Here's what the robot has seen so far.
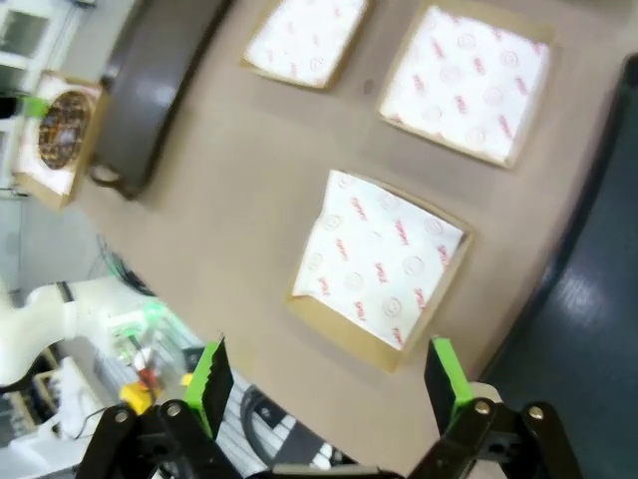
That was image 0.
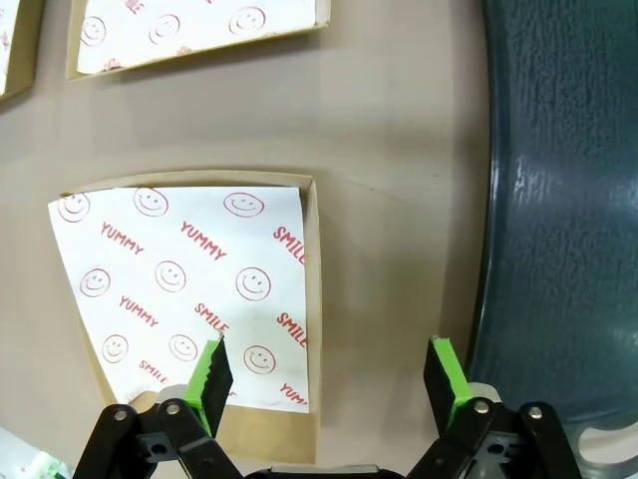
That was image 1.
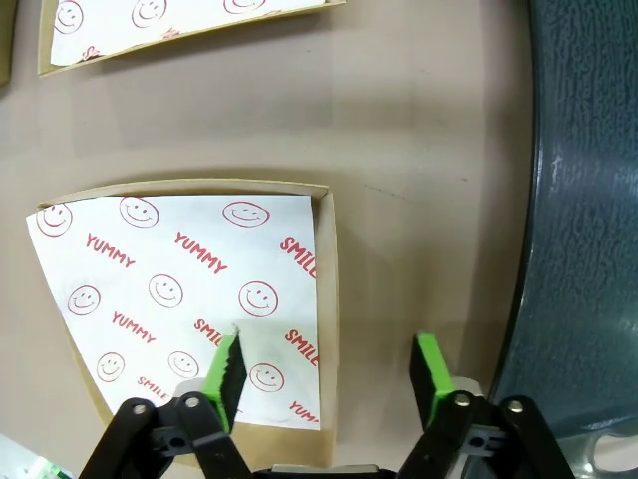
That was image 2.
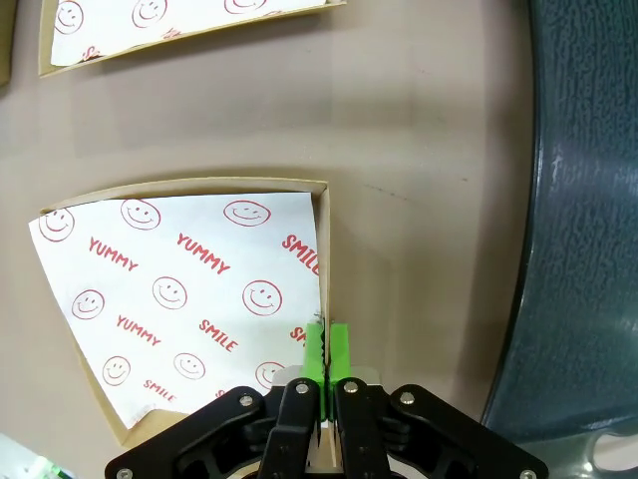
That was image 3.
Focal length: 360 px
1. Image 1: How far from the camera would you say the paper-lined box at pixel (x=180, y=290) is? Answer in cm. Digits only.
18.1
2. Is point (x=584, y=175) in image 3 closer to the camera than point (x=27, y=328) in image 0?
Yes
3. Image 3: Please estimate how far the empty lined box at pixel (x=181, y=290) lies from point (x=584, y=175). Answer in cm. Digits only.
18.4
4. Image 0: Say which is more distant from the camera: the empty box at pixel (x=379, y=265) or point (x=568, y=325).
empty box at pixel (x=379, y=265)
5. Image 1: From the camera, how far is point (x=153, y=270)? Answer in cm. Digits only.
17.5
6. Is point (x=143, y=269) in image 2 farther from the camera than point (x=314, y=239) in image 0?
No
